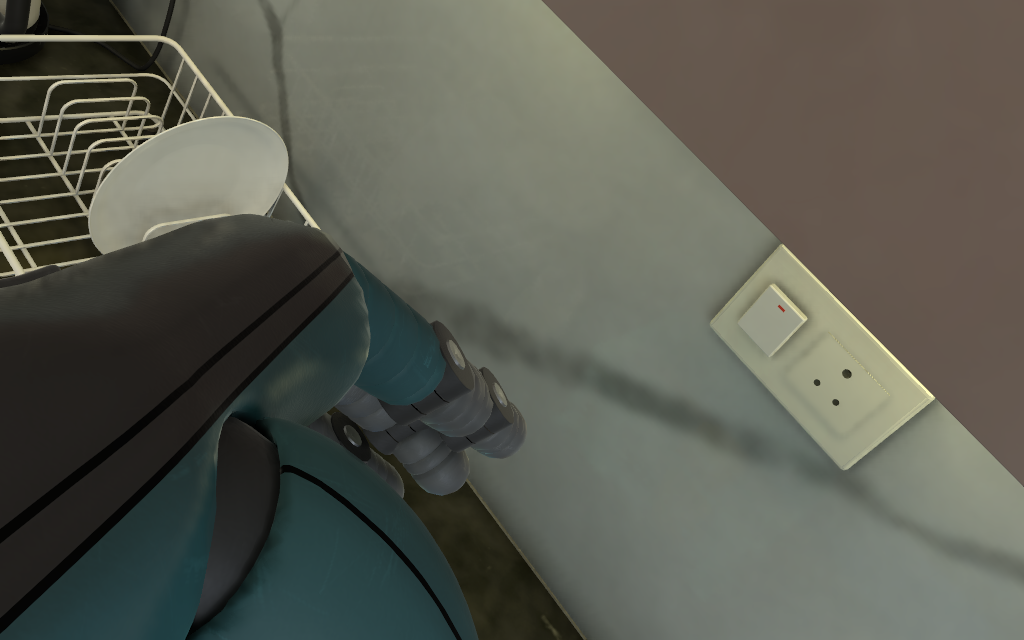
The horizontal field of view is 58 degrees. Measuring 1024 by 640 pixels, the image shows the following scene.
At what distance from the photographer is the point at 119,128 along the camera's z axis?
3.422ft

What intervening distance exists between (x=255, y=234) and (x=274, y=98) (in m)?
0.984

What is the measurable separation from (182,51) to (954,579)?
911 millimetres

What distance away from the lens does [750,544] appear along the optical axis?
0.753 m

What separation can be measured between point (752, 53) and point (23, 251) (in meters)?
0.782

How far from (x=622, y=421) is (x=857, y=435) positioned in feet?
0.705

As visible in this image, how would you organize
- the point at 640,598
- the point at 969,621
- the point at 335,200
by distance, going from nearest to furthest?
the point at 969,621 → the point at 640,598 → the point at 335,200

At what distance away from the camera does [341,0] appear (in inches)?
36.79

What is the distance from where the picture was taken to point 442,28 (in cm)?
85.2

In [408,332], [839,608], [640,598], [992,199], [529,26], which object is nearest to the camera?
[408,332]

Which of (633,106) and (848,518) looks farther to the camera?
(633,106)

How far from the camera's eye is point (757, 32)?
1.023 feet

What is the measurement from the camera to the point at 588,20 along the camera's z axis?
0.355 m

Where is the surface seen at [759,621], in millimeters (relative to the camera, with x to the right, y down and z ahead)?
(205, 250, 764)

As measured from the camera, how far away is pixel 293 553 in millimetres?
85

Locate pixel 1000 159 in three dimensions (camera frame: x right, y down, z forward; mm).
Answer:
(144, -47, 272)

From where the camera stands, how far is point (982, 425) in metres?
0.292

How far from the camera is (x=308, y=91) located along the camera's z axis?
1.002 meters

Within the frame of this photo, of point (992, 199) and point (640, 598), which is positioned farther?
point (640, 598)

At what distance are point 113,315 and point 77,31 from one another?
48.57 inches

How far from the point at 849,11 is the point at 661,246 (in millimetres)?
458

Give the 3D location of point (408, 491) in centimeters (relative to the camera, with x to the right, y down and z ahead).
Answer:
(-10.4, 17.2, 92.3)
